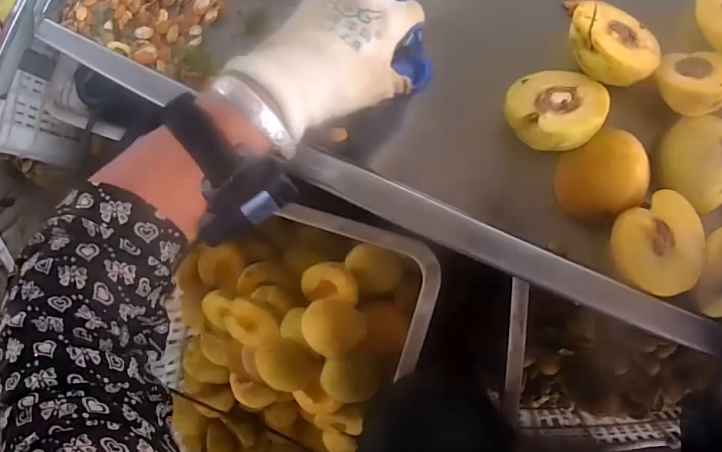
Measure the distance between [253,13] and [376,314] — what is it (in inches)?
13.41

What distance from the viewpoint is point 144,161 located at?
0.755ft

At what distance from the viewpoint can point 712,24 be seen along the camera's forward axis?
0.842ft

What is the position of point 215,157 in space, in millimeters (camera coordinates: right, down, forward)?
(-76, -34, 236)

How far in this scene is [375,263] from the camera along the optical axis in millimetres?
533

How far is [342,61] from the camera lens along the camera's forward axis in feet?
0.861

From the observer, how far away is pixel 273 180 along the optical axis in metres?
0.289

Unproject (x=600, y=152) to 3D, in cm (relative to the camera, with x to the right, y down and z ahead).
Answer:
(15.8, -4.6, 28.0)

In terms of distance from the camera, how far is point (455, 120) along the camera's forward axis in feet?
1.189

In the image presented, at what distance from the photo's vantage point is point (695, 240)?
0.257 m

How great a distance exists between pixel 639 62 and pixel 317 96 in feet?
0.711

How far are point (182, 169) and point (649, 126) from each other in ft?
1.144

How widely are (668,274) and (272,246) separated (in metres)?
0.478

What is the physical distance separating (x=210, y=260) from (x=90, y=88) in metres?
0.308

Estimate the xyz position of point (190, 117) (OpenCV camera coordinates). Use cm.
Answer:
(-9.2, -5.5, 23.6)

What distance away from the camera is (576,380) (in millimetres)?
576

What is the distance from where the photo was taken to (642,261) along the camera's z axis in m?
0.265

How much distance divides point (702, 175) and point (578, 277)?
0.391ft
